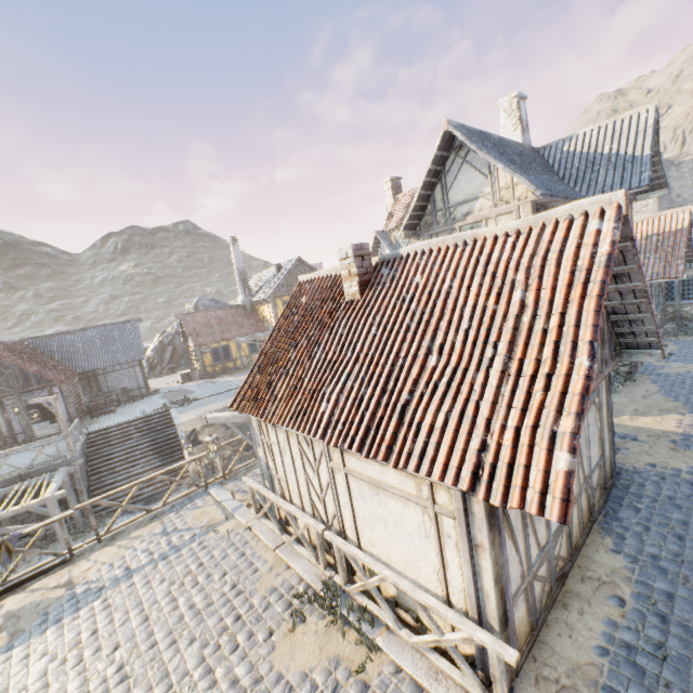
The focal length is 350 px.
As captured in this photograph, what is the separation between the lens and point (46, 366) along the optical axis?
21.5 m

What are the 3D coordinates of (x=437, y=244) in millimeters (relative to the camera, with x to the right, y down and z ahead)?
(1787, -1998, 6766)

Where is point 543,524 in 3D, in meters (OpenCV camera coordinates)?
(3.00, 2.72, 5.30)

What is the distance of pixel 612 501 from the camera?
7.45 meters

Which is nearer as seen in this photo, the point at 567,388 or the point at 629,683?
the point at 567,388

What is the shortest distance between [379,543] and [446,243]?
5475 mm

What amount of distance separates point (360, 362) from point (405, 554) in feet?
10.4

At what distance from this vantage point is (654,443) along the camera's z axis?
9.25 meters

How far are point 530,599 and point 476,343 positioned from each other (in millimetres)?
3762

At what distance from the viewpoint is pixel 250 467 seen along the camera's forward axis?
39.6 ft

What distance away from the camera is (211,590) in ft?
23.0

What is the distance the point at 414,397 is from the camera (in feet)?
17.1

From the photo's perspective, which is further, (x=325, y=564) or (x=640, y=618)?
(x=325, y=564)

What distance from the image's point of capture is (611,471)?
792 centimetres

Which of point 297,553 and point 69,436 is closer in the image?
point 297,553

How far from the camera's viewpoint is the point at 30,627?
691cm

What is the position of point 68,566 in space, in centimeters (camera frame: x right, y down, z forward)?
(-684, 543, 854)

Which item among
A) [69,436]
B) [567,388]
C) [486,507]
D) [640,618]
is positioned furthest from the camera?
[69,436]

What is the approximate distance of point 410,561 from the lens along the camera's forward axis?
5.23 m

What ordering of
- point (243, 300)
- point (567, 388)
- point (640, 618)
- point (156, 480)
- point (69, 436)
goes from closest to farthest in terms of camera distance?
point (567, 388)
point (640, 618)
point (69, 436)
point (156, 480)
point (243, 300)

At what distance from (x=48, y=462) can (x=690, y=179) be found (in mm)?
66901

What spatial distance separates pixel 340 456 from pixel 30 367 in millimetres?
22194

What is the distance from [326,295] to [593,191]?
11.1 metres
